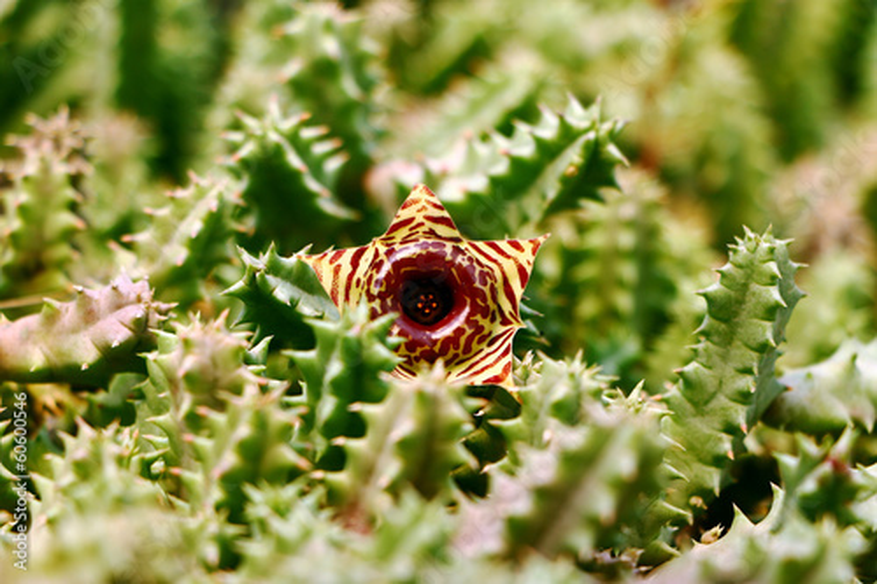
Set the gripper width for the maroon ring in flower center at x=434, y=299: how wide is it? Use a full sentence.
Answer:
A grasp on the maroon ring in flower center at x=434, y=299 requires a jaw opening of about 2.2cm.
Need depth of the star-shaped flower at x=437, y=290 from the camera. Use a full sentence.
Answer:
The star-shaped flower at x=437, y=290 appears at a camera distance of 24.1cm.
